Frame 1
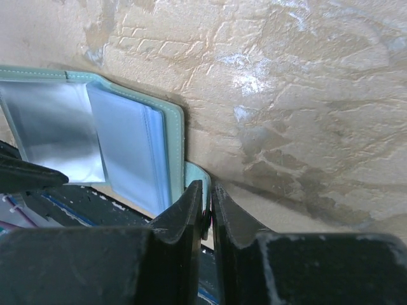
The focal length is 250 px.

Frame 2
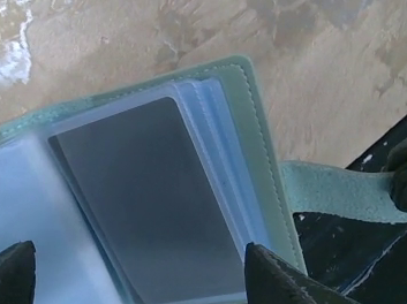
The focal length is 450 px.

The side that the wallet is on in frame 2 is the left.
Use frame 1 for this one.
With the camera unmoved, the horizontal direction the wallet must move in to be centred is right.
